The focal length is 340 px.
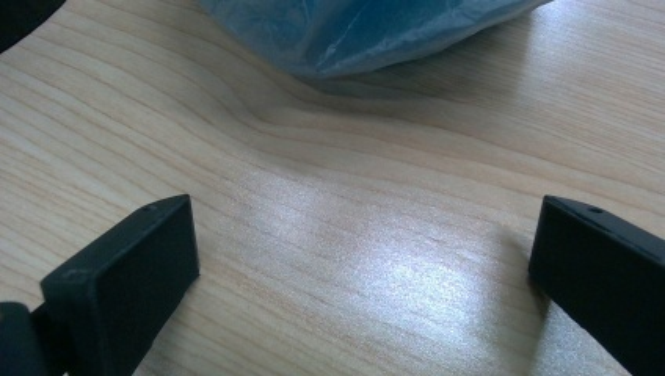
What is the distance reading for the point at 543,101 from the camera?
0.418 feet

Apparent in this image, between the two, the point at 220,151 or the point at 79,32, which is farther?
the point at 79,32

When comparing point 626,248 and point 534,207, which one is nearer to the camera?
point 626,248

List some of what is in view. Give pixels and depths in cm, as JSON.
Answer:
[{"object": "bag", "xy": [369, 32], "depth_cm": 11.0}]

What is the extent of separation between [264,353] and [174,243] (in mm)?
40

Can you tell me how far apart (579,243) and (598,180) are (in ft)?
0.19

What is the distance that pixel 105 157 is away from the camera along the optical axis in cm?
11.6

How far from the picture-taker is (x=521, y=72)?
0.13 meters

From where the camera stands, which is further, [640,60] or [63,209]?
[640,60]

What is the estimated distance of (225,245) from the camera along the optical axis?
104 millimetres

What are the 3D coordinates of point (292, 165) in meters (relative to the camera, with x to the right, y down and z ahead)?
(-0.013, -0.008, 0.115)

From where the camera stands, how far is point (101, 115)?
124 millimetres

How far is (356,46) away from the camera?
0.11 meters

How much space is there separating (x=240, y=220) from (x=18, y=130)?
0.09m

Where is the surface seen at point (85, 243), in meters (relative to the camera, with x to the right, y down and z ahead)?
(-0.075, 0.017, 0.103)

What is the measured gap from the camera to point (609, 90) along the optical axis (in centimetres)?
13.0

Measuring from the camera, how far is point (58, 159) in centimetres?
11.6

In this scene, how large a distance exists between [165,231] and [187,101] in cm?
7.1
